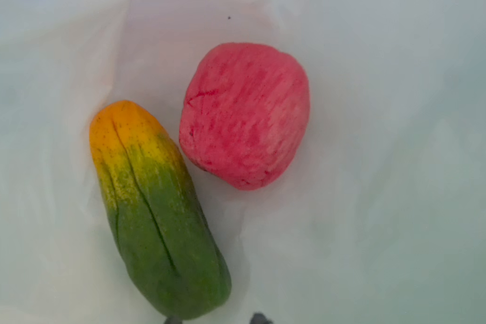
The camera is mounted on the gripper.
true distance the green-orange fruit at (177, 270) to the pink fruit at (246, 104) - 8.6 cm.
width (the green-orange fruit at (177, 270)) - 5.0 cm.
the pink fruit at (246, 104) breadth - 6.4 cm.
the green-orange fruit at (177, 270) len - 12.1 cm.
